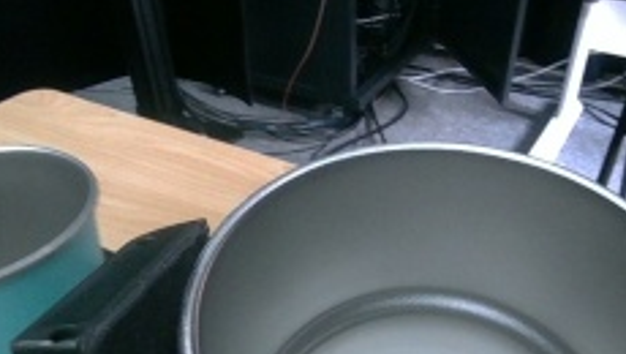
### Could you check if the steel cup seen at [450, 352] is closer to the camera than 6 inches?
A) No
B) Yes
B

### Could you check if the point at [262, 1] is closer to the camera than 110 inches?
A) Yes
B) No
A

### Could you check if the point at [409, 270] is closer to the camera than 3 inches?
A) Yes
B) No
B

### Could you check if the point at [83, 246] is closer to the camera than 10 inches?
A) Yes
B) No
A

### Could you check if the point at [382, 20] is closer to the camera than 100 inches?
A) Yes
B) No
A

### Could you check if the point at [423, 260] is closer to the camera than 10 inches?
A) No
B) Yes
B

